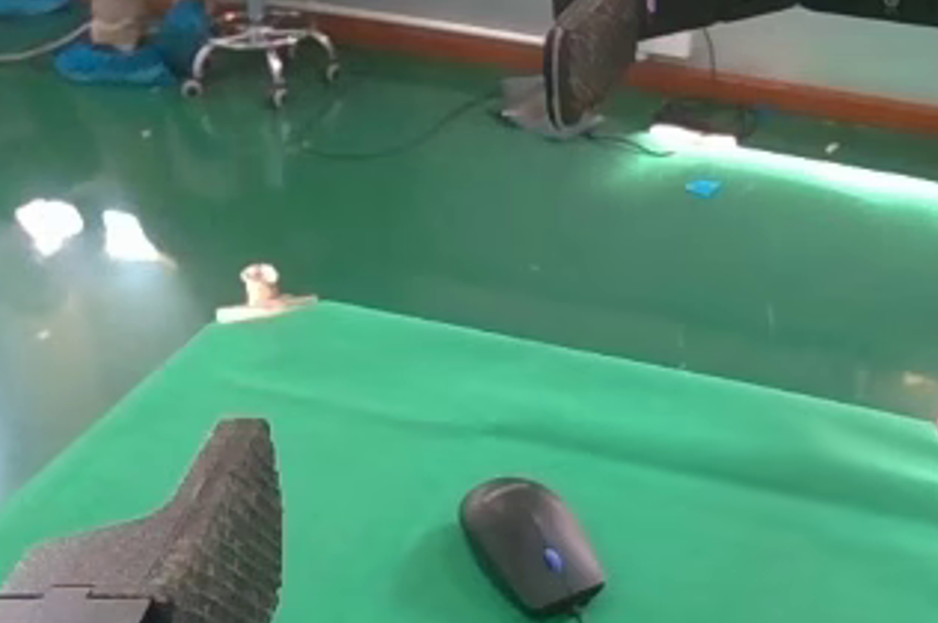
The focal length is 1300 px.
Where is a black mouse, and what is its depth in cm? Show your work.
Location: (532, 541)
Endpoints: (486, 576), (575, 517)
Span in the image = √((575 - 486)² + (576 - 517)²) = 107 px
True span ≈ 5.9 cm
Distance = focal length × true span / span in the image = 1300 × 5.9 / 107 = 71.7 cm
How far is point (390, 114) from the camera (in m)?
2.956
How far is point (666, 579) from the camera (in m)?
0.718
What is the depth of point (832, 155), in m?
2.828
